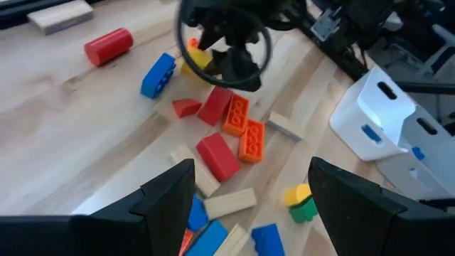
gripper lateral delta to the blue brick at x=155, y=80:
Left 0.11 m.
left-right and up-down from the tool axis to the wooden block at x=223, y=205:
Left 0.02 m, down 0.14 m.
range to the red block at x=218, y=157:
0.31 m.
end effector advance needed to reach the wooden block at x=223, y=205:
0.15 m.
